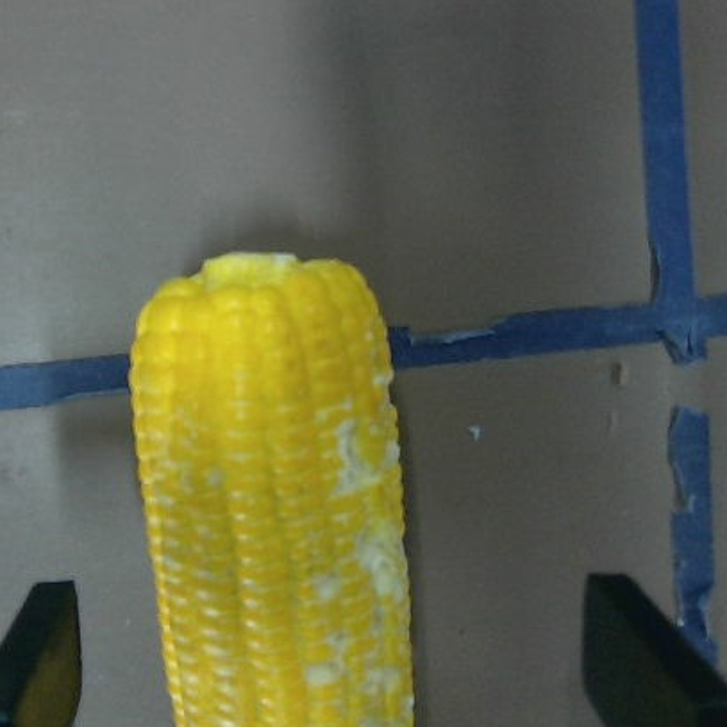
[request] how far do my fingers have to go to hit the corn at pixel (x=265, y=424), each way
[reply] left by 1 cm / up by 4 cm / back by 1 cm
